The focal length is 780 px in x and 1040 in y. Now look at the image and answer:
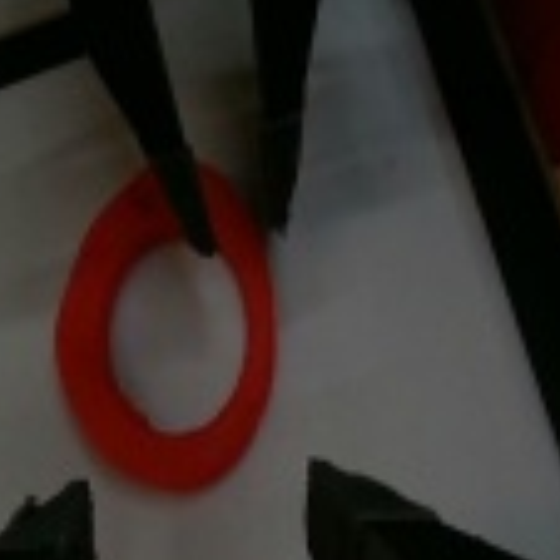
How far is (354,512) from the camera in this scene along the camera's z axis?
121 millimetres

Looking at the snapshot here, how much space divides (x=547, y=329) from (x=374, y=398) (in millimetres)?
55

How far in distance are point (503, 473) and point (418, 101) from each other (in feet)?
0.338

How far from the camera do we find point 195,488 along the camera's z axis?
9.07 inches

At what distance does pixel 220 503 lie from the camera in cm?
22.9

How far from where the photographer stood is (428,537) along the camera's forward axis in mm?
111

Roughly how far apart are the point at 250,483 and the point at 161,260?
6.9 cm

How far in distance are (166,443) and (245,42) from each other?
0.409 feet

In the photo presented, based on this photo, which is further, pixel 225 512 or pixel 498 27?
pixel 498 27

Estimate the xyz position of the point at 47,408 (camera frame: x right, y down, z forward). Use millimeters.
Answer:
(-76, 31, 245)

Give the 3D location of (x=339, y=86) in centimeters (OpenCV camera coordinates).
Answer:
(2.0, -5.0, 28.9)

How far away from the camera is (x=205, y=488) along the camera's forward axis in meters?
0.232

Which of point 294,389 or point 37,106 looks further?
point 37,106

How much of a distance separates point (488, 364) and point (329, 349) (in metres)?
0.047

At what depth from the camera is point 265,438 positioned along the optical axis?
237 mm

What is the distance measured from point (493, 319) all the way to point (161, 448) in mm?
105

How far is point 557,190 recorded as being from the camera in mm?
264

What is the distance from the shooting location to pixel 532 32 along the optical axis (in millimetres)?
264

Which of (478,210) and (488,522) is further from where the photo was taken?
(478,210)

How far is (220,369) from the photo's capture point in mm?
247

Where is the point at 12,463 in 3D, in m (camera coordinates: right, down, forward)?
(-0.086, 0.044, 0.238)
